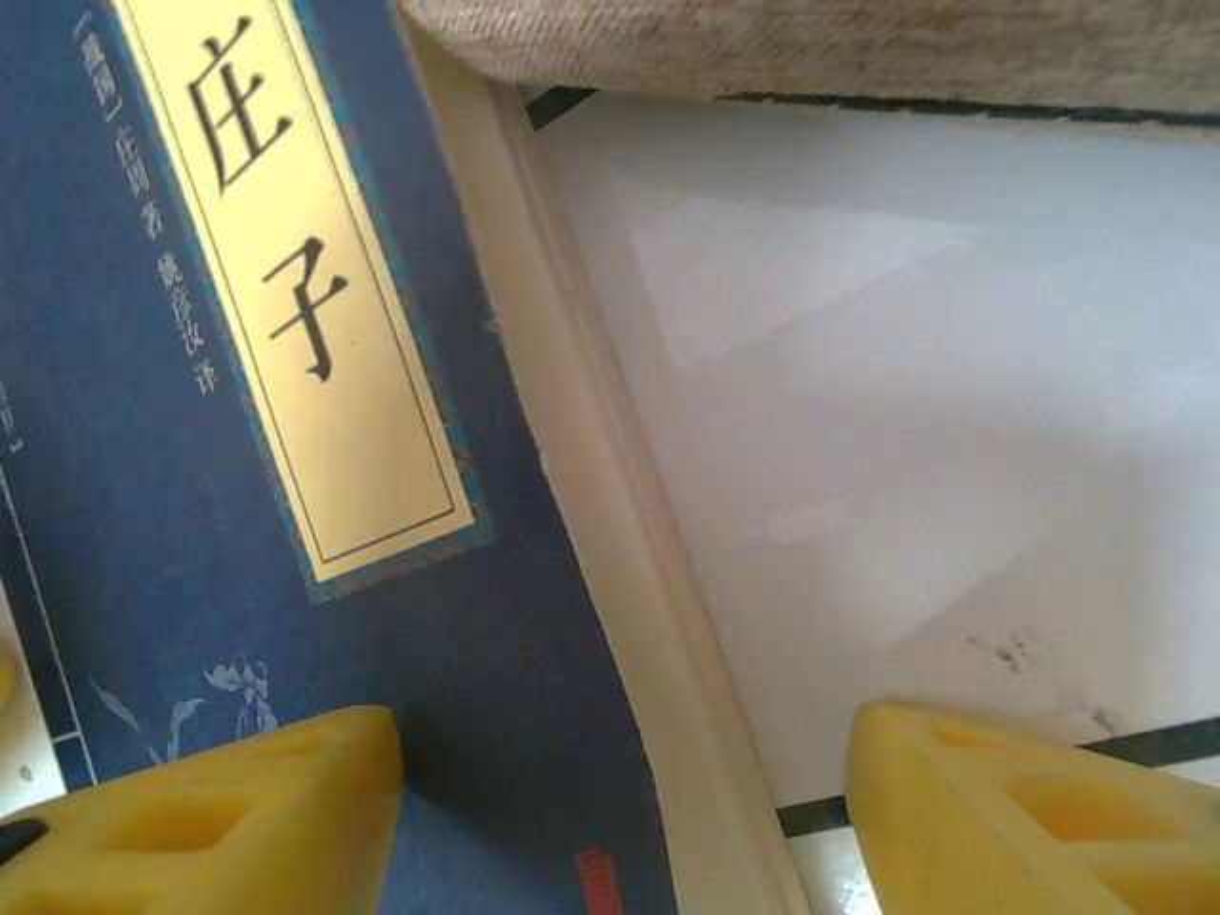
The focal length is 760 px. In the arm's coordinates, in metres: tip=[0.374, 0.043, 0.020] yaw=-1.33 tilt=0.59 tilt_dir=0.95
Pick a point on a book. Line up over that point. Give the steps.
Book: pixel (328, 466)
Going straight down, the gripper lands at: (626, 743)
Offset right in the picture ≈ -0.037 m
Offset up in the picture ≈ 0.035 m
Picture right, in the arm's axes = (cos(yaw), sin(yaw)) = (cos(-1.33), sin(-1.33)) = (0.238, -0.971)
Picture up, in the arm's axes = (-sin(yaw), cos(yaw)) = (0.971, 0.238)
Move = offset right × picture right + offset up × picture up = -0.037 × (0.238, -0.971) + 0.035 × (0.971, 0.238) = (0.025, 0.044) m
Goal = tip + move = (0.374, 0.043) + (0.025, 0.044) = (0.399, 0.087) m
Distance to move = √(0.025² + 0.044²) = 0.051 m
Lined up already (within 0.02 m)? 0.051 ≥ 0.02, so no
